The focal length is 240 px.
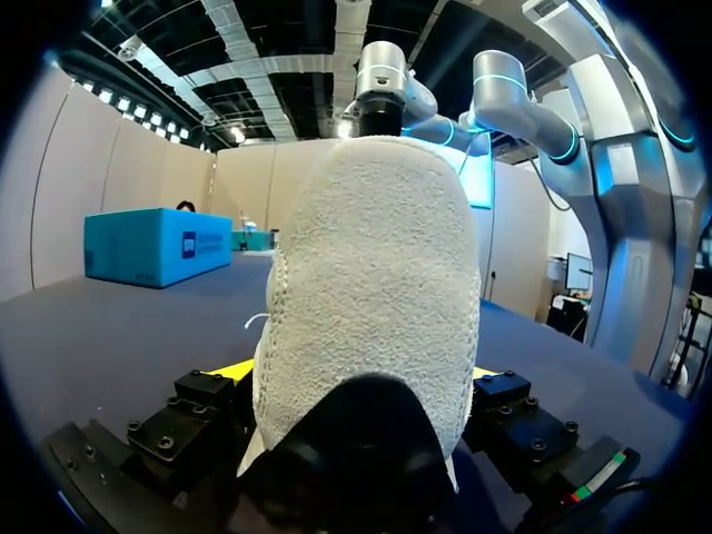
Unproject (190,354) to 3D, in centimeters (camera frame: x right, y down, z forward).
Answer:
(-13.7, 6.9, 15.5)

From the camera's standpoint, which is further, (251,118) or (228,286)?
(251,118)

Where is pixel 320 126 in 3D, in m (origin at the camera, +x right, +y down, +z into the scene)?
(-0.706, -3.146, 4.331)

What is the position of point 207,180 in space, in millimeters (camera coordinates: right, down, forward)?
(-1752, -1100, 2271)

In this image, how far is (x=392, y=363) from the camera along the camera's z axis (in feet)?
0.152

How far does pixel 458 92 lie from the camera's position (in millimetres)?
2885

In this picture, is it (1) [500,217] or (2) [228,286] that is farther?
(1) [500,217]

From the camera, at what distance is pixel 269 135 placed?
467.3 centimetres

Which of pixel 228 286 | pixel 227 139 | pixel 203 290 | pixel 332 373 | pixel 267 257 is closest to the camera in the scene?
pixel 332 373

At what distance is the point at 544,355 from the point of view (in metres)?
0.189

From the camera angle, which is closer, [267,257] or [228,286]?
[228,286]

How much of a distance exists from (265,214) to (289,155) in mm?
679

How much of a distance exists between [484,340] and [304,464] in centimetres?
26.3

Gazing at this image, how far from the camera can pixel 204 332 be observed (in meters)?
0.200

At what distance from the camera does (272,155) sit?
2.209 metres

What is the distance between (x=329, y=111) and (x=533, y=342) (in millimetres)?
5328

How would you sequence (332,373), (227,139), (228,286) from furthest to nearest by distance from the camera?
(227,139)
(228,286)
(332,373)

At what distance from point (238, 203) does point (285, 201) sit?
1.894 feet

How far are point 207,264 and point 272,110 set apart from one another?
15.910 ft

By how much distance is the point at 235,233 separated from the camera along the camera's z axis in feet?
5.577

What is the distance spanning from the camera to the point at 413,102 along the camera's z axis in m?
0.395

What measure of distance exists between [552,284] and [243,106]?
6.339 metres

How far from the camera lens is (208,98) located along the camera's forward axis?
330.0cm
